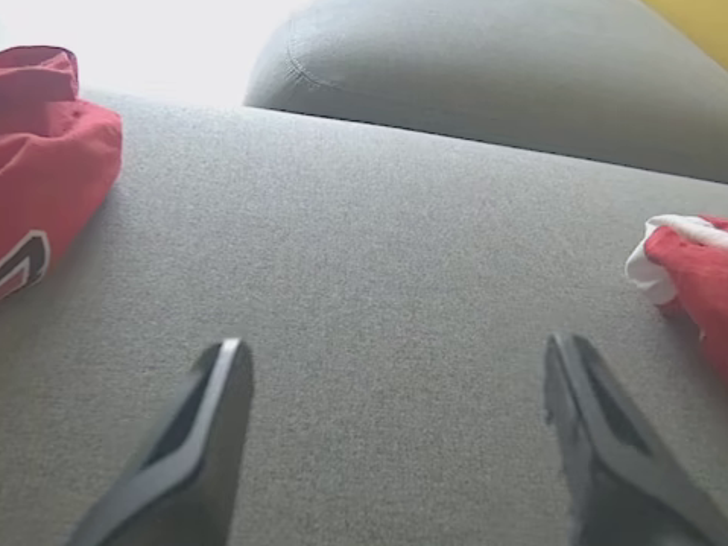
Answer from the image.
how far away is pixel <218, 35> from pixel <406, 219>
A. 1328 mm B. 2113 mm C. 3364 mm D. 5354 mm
A.
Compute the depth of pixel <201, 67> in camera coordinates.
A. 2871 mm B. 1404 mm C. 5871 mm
B.
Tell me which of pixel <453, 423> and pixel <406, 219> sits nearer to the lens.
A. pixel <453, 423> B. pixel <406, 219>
A.
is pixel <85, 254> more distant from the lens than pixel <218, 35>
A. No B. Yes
A.
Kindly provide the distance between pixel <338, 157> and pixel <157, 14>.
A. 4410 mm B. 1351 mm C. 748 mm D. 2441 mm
B.
